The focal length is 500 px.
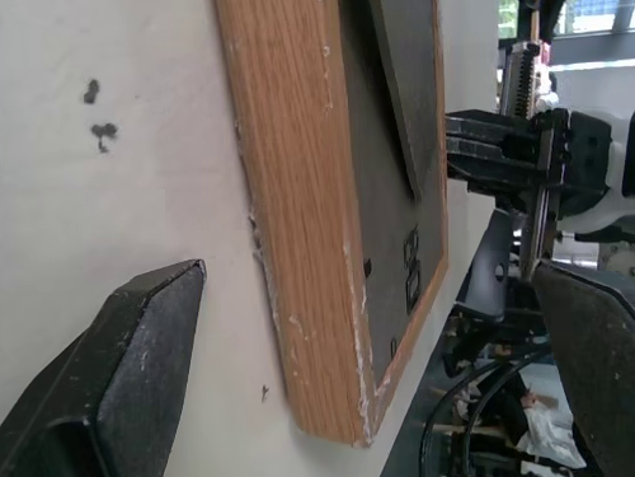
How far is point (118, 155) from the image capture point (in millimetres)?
90

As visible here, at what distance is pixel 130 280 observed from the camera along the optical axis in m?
0.092

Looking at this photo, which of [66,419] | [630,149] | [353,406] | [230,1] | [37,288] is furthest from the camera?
[630,149]

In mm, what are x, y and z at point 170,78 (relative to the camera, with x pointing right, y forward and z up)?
(-28, 98, 31)

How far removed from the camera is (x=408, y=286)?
0.185 metres

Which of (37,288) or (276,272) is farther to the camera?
(276,272)

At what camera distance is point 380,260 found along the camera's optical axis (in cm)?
14.6

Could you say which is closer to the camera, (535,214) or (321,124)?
(321,124)

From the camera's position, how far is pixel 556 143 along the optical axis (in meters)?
0.225

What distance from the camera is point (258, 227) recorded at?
0.127 metres

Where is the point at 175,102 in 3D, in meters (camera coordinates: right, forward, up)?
(-0.028, 0.100, 0.027)

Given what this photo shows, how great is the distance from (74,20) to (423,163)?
5.05 inches

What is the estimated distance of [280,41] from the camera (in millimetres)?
105

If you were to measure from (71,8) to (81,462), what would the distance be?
0.224 ft

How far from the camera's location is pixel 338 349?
130mm

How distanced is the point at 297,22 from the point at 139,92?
0.113 feet

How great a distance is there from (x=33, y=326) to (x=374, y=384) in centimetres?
9.3

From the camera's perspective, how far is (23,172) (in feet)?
0.249

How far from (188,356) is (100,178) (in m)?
0.035

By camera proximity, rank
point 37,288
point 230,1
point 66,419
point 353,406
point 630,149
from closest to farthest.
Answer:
point 66,419
point 37,288
point 230,1
point 353,406
point 630,149

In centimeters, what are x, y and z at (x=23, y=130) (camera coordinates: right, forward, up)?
(-4.4, 7.6, 1.6)

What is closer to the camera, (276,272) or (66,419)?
(66,419)

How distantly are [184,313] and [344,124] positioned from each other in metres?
0.054
